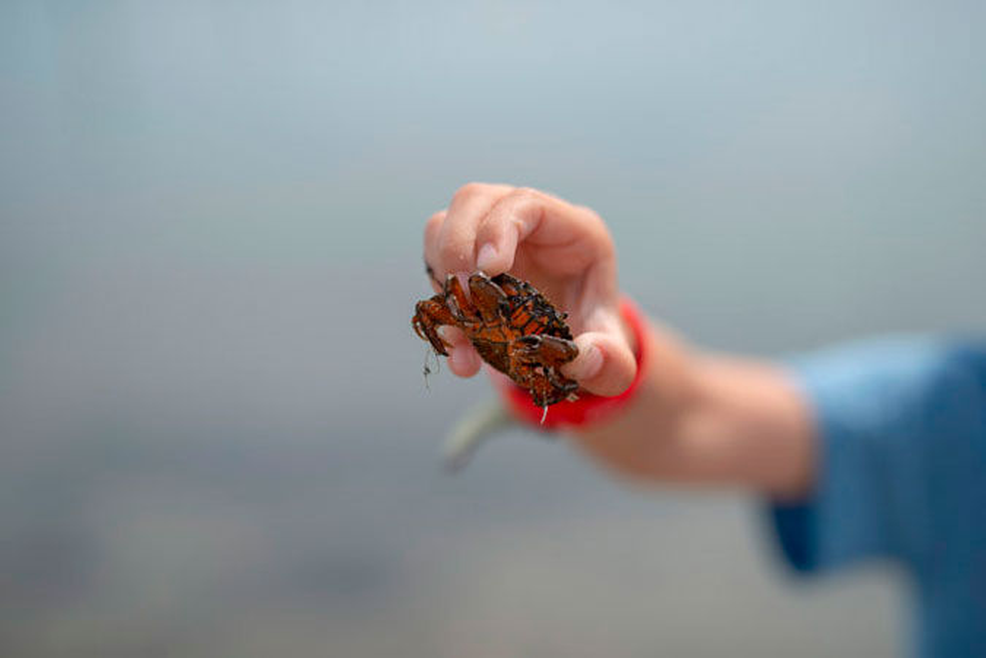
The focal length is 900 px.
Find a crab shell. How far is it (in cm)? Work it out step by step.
Position in the image: (506, 331)
Opposite edges: (437, 294), (577, 385)
Apparent span = sqrt((577 - 437)^2 + (385 - 294)^2) = 167 px
Actual span: about 4.4 cm
Depth = focal length * actual span / apparent span = 900 * 4.4 / 167 = 23.7 cm
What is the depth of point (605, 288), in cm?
26.4
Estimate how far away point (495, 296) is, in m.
0.234
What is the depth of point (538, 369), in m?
0.241
